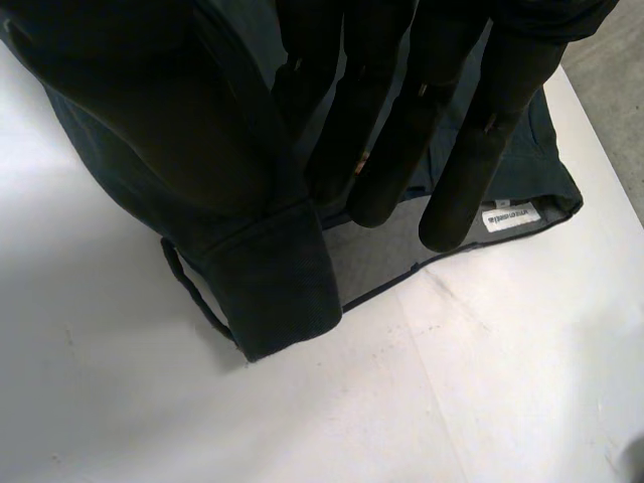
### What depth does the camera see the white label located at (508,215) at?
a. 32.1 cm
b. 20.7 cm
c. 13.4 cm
a

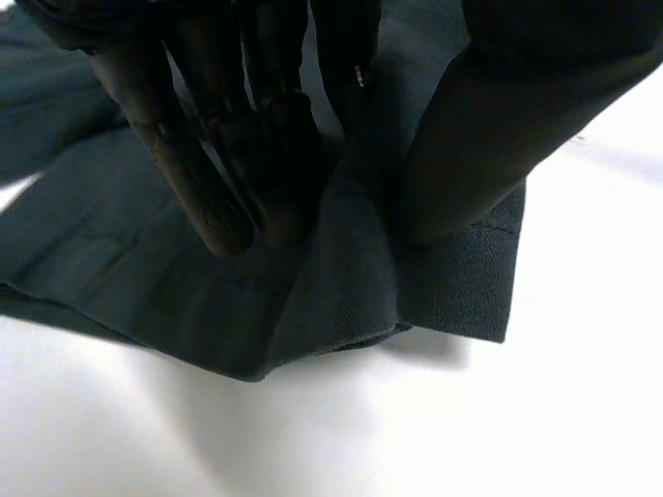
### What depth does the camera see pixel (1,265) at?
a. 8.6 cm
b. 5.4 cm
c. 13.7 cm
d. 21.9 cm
d

